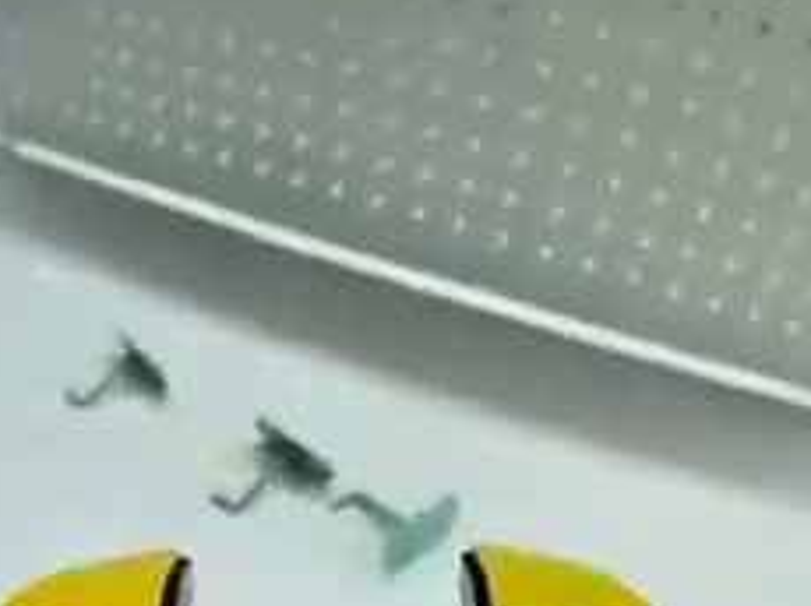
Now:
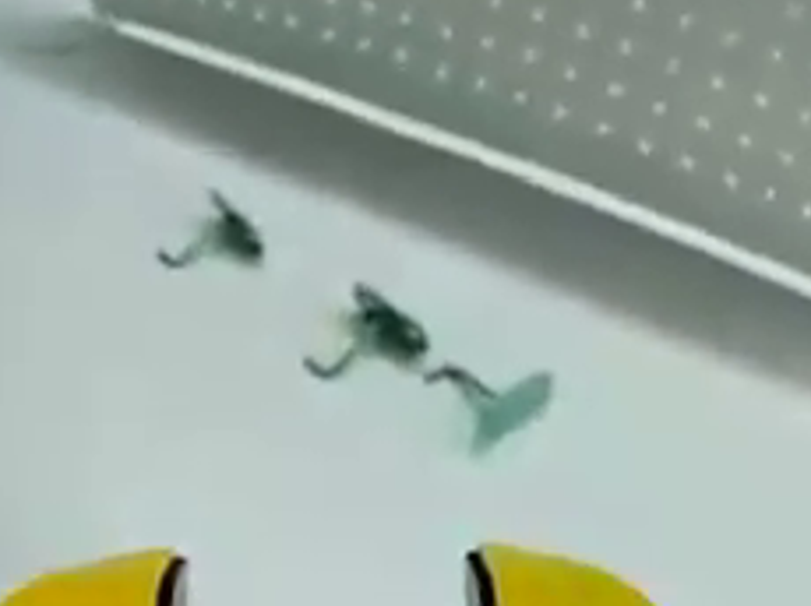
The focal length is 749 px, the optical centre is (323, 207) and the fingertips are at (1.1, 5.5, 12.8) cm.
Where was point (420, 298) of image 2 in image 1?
[324, 429]
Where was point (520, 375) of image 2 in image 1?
[427, 498]
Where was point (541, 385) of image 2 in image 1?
[449, 507]
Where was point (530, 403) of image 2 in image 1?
[439, 526]
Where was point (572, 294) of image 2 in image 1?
[479, 411]
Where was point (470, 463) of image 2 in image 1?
[381, 587]
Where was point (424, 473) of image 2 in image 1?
[336, 601]
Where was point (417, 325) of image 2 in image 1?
[322, 456]
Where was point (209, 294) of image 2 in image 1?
[115, 432]
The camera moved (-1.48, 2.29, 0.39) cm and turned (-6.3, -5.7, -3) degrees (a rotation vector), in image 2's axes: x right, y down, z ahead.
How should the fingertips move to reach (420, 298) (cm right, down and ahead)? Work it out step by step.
In image 1: (324, 429)
Lens distortion: too large to triangulate
Depth: about 35.4 cm
Right of the camera = (x - centre x) * depth / focal length = (420 - 323) * 35.4 / 749 = 4.6 cm
Down from the camera = (y - centre y) * depth / focal length = (298 - 207) * 35.4 / 749 = 4.3 cm
From the fingertips = (right, down, depth) - fingertips = (4.6, 4.3, 35.4) - (1.1, 5.5, 12.8) = (3.5, -1.2, 22.6) cm
Between the fingers? no
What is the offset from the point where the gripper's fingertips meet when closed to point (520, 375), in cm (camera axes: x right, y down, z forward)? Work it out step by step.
In image 1: (427, 498)
Lens distortion: too large to triangulate
Depth: about 31.8 cm
Right of the camera: about 8.7 cm
Down from the camera: about 7.4 cm
From the fingertips = (right, down, depth) - fingertips = (8.7, 7.4, 31.8) - (1.1, 5.5, 12.8) = (7.6, 1.9, 19.0) cm
Between the fingers? no
